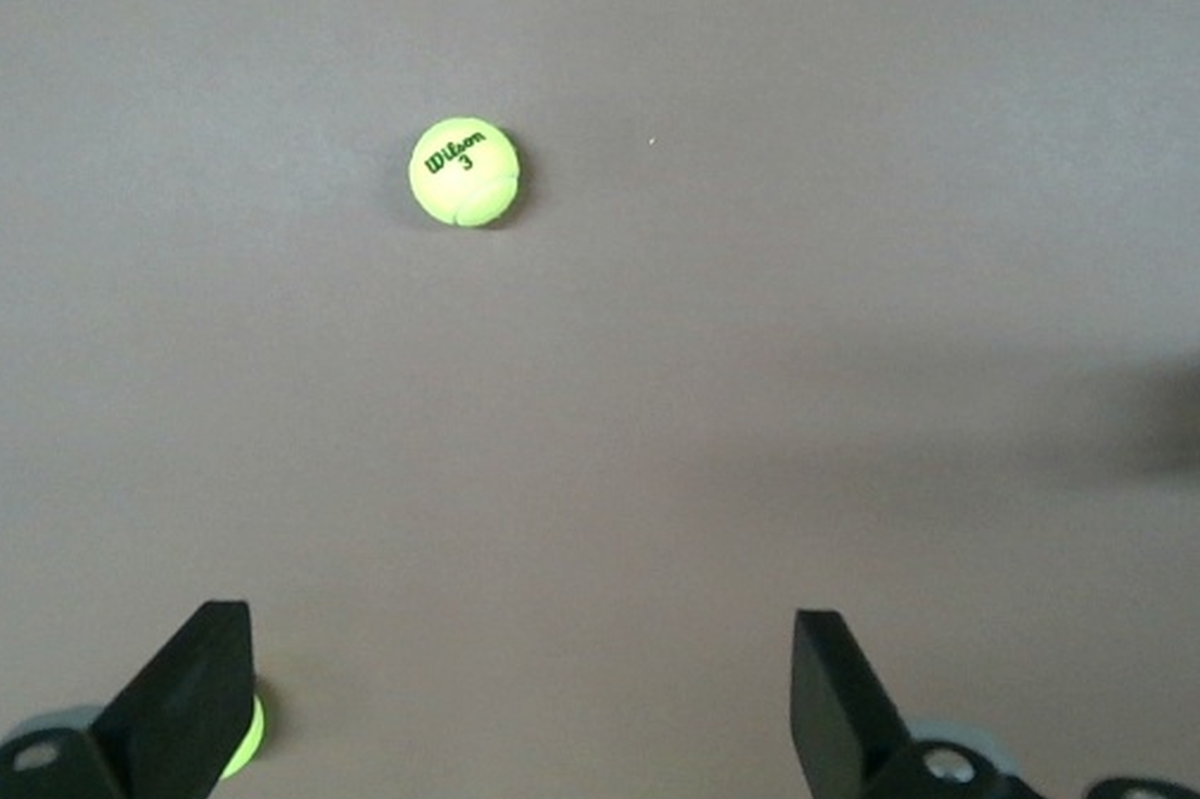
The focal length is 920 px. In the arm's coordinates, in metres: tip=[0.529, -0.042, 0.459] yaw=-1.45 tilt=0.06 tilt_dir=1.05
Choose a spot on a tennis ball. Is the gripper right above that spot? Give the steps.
Tennis ball: at (466, 171)
Where the gripper would land: (598, 367)
Error right in the picture ≈ -0.077 m
Error up in the picture ≈ 0.128 m
Picture right, in the arm's axes = (cos(yaw), sin(yaw)) = (cos(-1.45), sin(-1.45)) = (0.121, -0.993)
Picture up, in the arm's axes = (-sin(yaw), cos(yaw)) = (0.993, 0.121)
Move = error right * picture right + error up * picture up = -0.077 * (0.121, -0.993) + 0.128 * (0.993, 0.121) = (0.118, 0.092) m
New position = tip + move = (0.529, -0.042) + (0.118, 0.092) = (0.647, 0.050) m
Distance to move = sqrt(0.118^2 + 0.092^2) = 0.150 m
Lined up (within 0.02 m)? 0.150 >= 0.02, so no
